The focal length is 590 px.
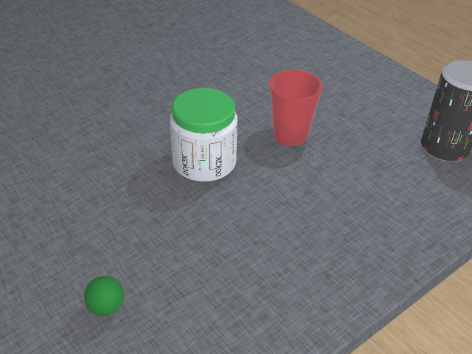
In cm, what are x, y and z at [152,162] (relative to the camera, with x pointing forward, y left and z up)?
(78.5, 11.1, 1.9)

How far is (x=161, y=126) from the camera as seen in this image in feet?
2.762

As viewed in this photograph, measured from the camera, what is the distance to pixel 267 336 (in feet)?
1.960

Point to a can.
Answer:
(450, 114)

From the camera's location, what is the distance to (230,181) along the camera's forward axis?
0.763 m

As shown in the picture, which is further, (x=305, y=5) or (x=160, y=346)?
(x=305, y=5)

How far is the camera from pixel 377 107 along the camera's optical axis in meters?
0.887

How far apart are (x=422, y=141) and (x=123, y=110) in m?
0.426

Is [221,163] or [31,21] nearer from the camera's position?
[221,163]

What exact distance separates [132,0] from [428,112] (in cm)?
58.6

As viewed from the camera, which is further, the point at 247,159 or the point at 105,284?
the point at 247,159

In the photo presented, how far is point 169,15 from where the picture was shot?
1078mm

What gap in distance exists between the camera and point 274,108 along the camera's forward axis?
78.2 cm

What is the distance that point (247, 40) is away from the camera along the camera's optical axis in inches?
40.13

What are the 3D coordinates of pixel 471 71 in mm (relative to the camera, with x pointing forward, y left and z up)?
(740, -293, 132)

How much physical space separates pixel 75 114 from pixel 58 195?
166 millimetres

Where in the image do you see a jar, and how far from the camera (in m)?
(203, 134), 0.706 m

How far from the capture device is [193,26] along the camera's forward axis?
1051mm

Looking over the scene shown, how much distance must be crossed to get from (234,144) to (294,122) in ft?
0.306
